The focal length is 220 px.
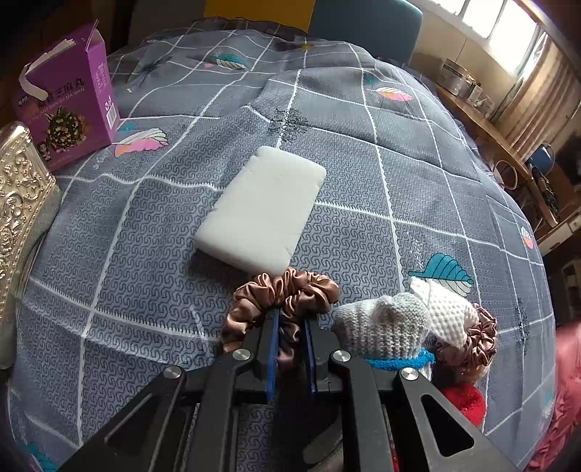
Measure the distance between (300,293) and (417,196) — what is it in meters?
0.17

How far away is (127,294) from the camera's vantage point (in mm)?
108

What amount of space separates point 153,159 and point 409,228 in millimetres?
231

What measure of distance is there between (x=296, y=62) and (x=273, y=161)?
1.177 feet

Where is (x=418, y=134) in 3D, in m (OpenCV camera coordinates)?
(0.183, -0.169, 0.243)

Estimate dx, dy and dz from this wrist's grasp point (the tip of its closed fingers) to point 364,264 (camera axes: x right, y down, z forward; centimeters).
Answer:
(5.0, -2.9, 1.9)

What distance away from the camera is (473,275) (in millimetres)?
164

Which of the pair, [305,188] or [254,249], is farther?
[305,188]

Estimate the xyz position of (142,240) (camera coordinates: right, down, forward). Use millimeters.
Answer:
(-98, -9, 126)

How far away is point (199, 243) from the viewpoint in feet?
0.40

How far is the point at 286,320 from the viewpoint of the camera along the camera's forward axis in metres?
0.11

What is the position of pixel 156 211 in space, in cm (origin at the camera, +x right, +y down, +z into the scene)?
(-9.5, -3.0, 13.7)

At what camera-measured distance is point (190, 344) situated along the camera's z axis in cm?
10.5

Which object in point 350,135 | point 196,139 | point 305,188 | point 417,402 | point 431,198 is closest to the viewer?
point 417,402

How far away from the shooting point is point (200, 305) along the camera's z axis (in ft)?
0.38

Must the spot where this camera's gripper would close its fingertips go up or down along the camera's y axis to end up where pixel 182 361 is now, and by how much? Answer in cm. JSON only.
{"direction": "down", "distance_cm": 2.1}

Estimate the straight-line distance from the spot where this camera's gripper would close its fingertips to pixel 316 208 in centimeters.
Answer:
8.0

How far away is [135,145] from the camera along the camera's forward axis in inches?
6.40

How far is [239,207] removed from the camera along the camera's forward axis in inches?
5.13

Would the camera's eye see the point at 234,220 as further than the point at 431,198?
No

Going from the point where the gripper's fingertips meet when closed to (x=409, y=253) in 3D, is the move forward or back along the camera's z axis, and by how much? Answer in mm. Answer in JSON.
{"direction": "forward", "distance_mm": 30}

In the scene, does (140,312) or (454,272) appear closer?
(140,312)

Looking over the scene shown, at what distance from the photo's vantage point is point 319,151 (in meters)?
0.20

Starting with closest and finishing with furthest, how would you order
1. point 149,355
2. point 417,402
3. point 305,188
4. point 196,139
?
point 417,402 < point 149,355 < point 305,188 < point 196,139

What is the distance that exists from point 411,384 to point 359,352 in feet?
0.11

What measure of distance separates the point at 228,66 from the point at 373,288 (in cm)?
45.4

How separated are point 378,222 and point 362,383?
13.6 centimetres
